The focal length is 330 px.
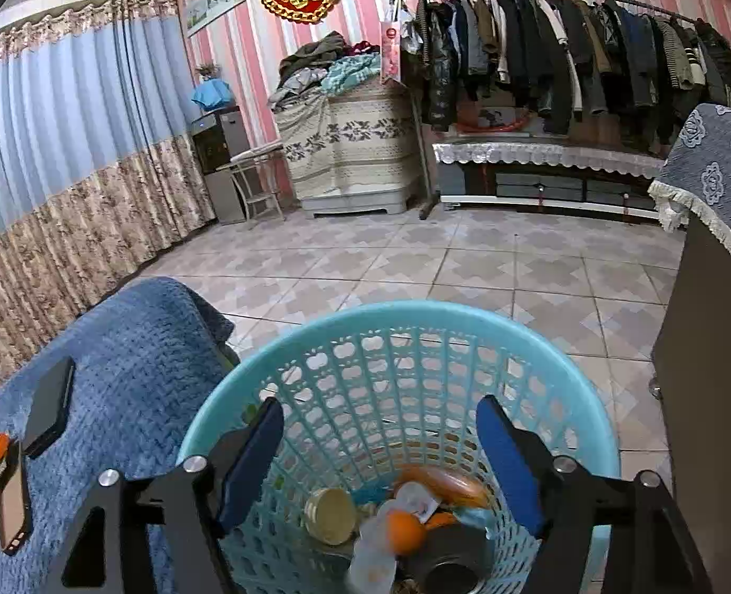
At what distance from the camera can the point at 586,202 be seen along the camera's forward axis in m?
1.43

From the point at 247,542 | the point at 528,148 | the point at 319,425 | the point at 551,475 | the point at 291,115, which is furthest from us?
the point at 291,115

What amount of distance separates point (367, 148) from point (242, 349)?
1295 mm

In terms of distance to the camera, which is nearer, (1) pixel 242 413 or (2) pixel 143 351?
(1) pixel 242 413

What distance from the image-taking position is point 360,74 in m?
1.46

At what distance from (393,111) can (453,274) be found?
3.447ft

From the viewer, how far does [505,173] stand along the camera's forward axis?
1.57 meters

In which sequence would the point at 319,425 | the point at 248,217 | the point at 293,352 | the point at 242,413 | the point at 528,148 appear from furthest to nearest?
1. the point at 248,217
2. the point at 528,148
3. the point at 319,425
4. the point at 293,352
5. the point at 242,413

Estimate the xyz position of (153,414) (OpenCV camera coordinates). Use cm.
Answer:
(-17.2, 9.1, 20.7)

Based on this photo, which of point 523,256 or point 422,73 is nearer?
point 523,256

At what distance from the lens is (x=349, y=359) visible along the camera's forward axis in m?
0.26

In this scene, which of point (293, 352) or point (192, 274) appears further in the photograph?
point (192, 274)

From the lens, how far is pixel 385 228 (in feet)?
5.72

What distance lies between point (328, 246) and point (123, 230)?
72.43 inches

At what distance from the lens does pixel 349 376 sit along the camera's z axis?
270mm

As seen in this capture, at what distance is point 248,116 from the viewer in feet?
7.77

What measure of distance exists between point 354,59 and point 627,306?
184.4 cm

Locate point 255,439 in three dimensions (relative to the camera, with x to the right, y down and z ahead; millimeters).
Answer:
(-32, 41, 84)

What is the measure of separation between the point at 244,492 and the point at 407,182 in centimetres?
194.6

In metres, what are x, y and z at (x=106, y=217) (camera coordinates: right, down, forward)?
(-2.046, -0.653, 1.902)

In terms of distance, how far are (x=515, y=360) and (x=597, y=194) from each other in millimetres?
1774

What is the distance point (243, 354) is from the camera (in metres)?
1.06

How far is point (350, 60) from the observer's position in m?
1.52
